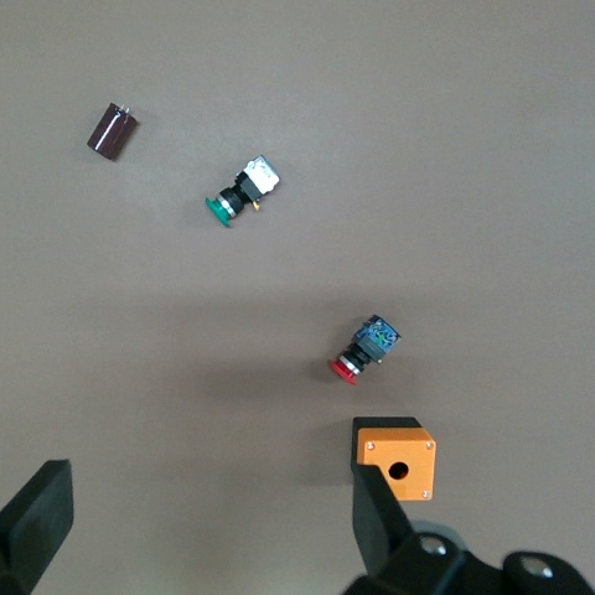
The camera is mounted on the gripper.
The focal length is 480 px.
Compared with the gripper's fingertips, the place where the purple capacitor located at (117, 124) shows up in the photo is higher.
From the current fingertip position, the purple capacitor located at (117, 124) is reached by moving 12.2cm left, 20.1cm up and 35.6cm forward.
